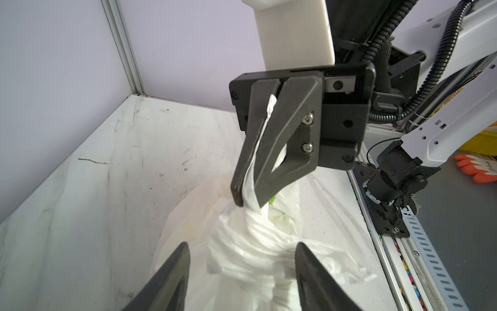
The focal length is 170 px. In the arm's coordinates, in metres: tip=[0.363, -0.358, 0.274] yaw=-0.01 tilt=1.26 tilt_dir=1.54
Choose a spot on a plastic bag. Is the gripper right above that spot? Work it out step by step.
Plastic bag: pixel (242, 264)
Where the gripper would land: (242, 254)
Gap right in the image ~ 0.000 m
Gap up in the image ~ -0.005 m
Image right, in the arm's axes = (cos(yaw), sin(yaw)) = (cos(-0.01), sin(-0.01)) = (1.000, -0.010)
Image up, in the arm's axes = (-sin(yaw), cos(yaw)) = (0.010, 1.000)
Move = gap right * image right + gap up * image up = 0.000 * (1.000, -0.010) + (-0.005) * (0.010, 1.000) = (0.000, -0.005) m
New position = tip + move = (0.363, -0.358) + (0.000, -0.005) = (0.363, -0.363) m
Length of the move = sqrt(0.000**2 + (-0.005)**2) = 0.005 m
Lined up (within 0.02 m)? 0.005 < 0.02, so yes
